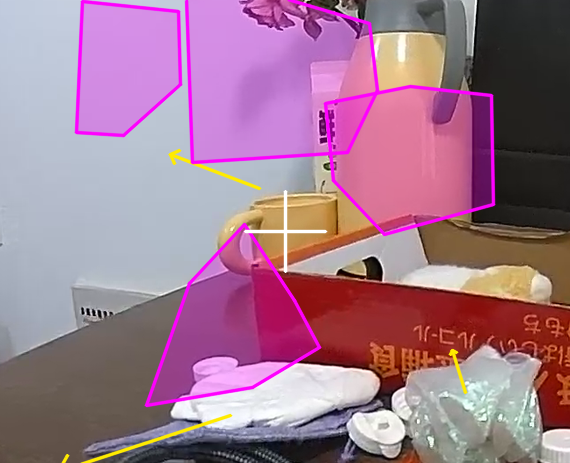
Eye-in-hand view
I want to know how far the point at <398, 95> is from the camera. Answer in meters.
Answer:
0.612
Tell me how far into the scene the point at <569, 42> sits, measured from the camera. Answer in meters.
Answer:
0.642
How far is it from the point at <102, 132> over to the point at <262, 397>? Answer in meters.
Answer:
1.067
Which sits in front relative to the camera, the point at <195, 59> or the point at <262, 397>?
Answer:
point at <262, 397>
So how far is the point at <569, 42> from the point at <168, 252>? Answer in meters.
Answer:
0.817
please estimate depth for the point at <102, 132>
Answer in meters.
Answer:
1.301
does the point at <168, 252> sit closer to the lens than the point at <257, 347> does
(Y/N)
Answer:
N
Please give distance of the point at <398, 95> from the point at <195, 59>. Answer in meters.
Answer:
0.600
